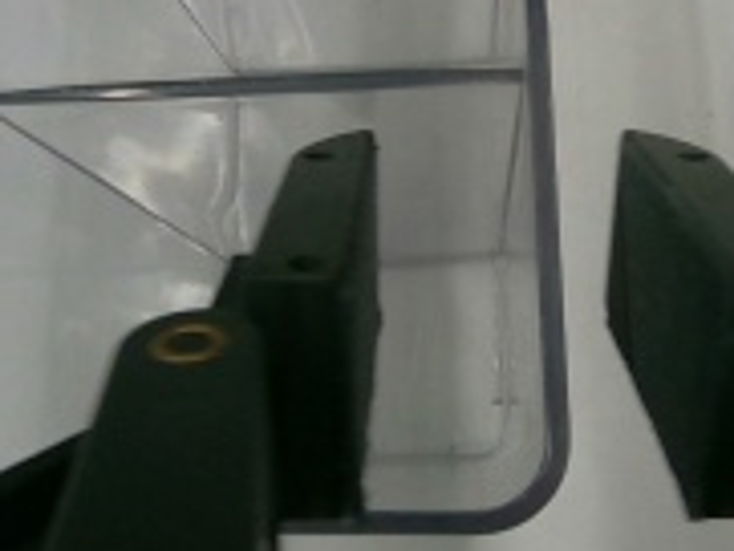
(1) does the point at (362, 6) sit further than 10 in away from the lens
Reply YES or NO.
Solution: NO
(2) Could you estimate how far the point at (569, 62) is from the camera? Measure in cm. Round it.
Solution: Its depth is about 19 cm.
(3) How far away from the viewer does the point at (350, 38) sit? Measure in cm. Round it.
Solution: Roughly 20 cm.
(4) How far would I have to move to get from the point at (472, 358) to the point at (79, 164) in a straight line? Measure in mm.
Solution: About 98 mm.
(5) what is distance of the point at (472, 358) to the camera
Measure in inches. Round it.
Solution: Roughly 7 in.
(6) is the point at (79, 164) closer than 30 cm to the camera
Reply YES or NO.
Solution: YES
